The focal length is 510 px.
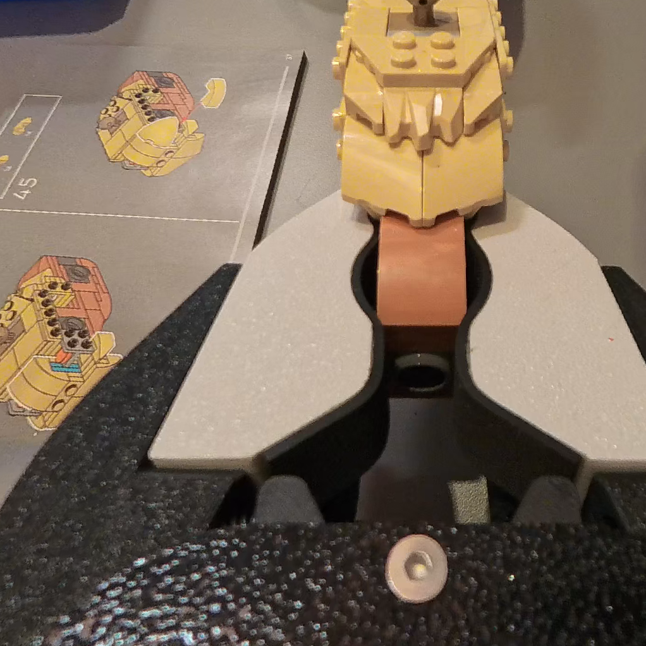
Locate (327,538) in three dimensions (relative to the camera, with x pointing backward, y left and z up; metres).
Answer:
(-0.057, -0.001, -0.021)

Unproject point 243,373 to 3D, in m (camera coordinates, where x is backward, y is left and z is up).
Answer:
(-0.080, 0.010, -0.006)

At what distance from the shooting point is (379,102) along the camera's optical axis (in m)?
0.094

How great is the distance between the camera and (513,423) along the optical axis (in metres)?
0.067

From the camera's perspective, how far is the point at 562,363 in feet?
0.235

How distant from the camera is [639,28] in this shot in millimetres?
195

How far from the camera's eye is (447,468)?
0.157 metres

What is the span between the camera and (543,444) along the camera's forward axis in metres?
0.064

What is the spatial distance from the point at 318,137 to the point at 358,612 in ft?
0.615

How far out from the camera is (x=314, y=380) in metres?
0.077

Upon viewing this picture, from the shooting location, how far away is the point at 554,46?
0.659 feet
